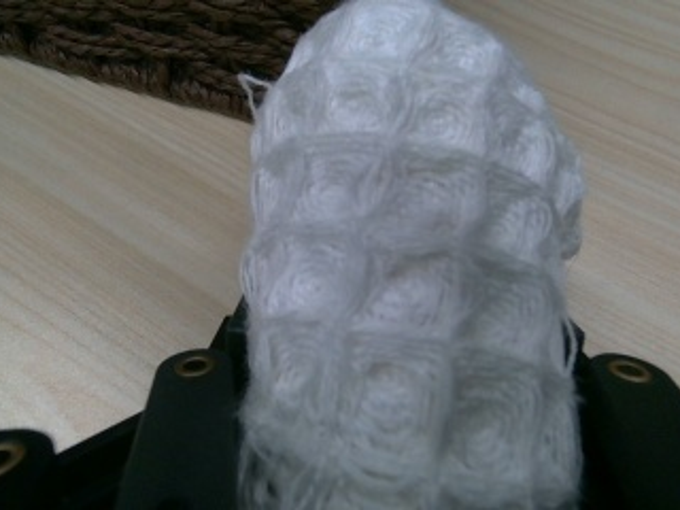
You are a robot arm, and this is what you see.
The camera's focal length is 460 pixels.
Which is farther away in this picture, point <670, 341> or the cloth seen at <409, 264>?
That would be point <670, 341>.
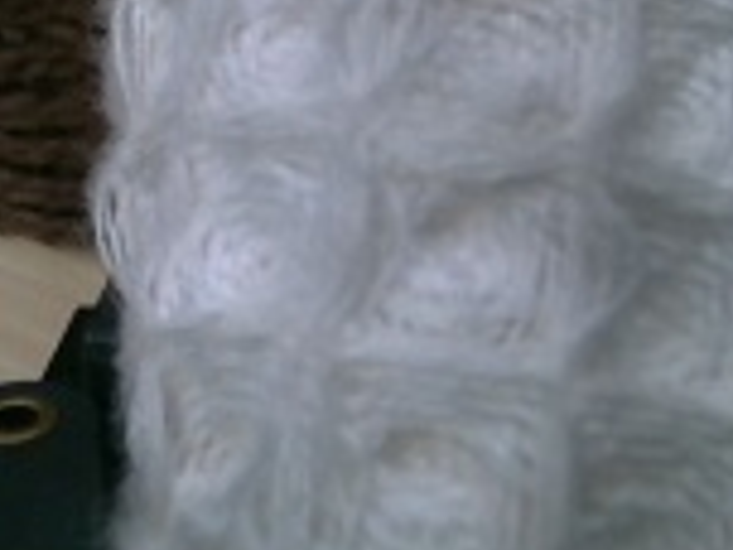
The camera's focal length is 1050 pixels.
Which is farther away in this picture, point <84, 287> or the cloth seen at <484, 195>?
That would be point <84, 287>.
